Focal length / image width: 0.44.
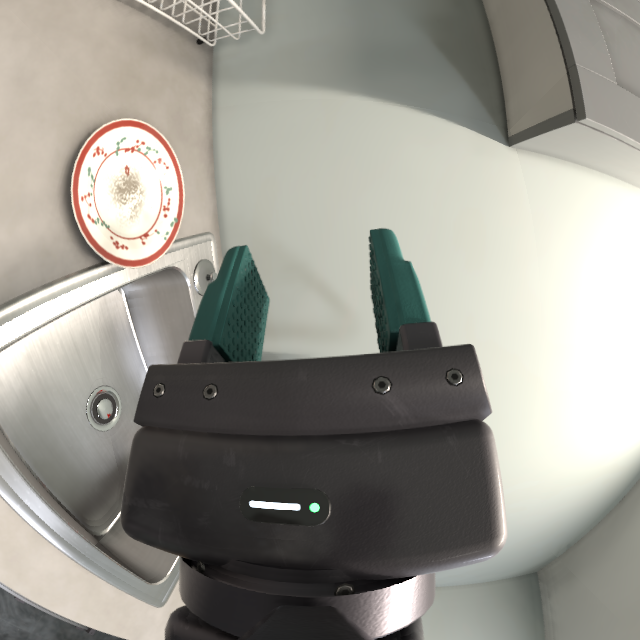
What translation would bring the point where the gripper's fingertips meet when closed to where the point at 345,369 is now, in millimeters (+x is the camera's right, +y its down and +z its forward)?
(9, 36, -63)

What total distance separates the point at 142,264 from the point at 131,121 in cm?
19.1

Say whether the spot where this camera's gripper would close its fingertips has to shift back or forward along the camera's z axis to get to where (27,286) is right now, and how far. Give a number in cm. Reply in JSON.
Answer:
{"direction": "forward", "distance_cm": 3.4}

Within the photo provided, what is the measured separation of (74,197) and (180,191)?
0.187m

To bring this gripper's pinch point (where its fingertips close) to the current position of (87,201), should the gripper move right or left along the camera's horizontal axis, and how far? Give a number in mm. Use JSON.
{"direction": "left", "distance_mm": 247}

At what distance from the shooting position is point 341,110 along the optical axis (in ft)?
1.253

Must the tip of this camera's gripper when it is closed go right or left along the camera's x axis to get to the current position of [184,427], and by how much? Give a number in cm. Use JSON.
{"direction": "left", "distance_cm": 3.2}

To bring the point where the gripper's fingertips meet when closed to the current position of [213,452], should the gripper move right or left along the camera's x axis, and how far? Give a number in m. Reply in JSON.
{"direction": "left", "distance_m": 0.022}

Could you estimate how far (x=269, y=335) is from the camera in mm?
585

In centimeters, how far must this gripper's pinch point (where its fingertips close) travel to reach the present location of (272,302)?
43.3

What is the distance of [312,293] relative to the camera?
527 mm

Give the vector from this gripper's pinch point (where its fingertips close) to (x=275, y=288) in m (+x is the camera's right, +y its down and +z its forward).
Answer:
(-0.084, -0.037, 0.410)

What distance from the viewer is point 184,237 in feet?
1.350

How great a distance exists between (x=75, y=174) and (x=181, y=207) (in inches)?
7.48

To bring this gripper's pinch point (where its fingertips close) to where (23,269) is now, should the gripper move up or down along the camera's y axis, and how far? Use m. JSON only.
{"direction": "up", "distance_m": 0.024}

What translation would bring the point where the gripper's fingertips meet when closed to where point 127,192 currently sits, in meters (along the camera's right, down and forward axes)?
(-0.242, -0.138, 0.144)

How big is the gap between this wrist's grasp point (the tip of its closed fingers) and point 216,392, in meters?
0.079

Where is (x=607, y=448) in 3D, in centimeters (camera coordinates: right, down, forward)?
(95.8, 42.8, 50.8)

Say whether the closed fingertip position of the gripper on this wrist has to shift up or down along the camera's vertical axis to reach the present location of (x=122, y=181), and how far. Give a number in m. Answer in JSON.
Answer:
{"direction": "up", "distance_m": 0.149}

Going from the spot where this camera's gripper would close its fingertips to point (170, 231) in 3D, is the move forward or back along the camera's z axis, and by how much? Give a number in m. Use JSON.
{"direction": "forward", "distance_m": 0.224}
